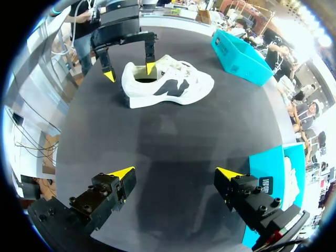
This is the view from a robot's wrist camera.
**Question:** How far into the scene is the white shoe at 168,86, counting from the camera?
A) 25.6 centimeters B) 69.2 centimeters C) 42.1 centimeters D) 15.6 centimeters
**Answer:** A

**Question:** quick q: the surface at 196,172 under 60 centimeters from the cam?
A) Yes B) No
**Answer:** A

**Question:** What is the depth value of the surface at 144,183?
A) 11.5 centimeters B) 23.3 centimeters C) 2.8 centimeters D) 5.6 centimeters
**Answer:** B

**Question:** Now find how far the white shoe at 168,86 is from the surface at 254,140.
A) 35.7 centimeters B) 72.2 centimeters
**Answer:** A

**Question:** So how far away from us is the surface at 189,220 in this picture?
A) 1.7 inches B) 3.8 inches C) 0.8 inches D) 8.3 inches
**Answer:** D

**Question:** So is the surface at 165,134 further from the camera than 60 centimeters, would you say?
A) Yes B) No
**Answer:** B

